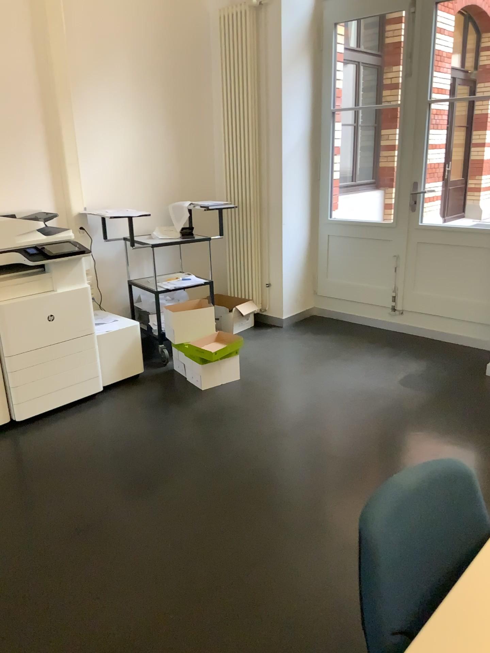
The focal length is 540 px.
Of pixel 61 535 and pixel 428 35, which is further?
pixel 428 35

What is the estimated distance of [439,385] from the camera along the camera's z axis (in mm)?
3559

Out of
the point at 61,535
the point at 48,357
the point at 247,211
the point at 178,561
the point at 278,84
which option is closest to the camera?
the point at 178,561

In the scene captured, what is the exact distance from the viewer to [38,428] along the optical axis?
314 centimetres

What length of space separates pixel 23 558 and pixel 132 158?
3.13 m

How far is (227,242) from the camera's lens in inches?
189

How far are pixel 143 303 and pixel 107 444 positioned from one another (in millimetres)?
1755

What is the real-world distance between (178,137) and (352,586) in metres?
3.78

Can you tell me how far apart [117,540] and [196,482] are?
0.50 metres

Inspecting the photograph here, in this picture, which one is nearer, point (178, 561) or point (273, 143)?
point (178, 561)

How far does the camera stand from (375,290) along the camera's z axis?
4.69 m

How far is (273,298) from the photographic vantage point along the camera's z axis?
484cm

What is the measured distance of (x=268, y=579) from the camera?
6.51ft

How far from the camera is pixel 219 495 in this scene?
2486mm

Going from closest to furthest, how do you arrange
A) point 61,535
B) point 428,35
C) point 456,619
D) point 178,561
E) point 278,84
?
point 456,619
point 178,561
point 61,535
point 428,35
point 278,84

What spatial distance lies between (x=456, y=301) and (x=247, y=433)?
2180 mm

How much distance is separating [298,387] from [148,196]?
2069 millimetres

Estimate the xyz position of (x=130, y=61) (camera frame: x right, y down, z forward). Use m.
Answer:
(-0.87, -1.97, 4.14)

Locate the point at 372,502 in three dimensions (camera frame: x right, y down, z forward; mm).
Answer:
(245, 349, 1033)

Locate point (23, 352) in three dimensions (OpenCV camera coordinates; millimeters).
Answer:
(-1264, 187, 3104)

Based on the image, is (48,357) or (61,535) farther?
(48,357)

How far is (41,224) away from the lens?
12.1 feet

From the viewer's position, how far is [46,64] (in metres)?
3.66
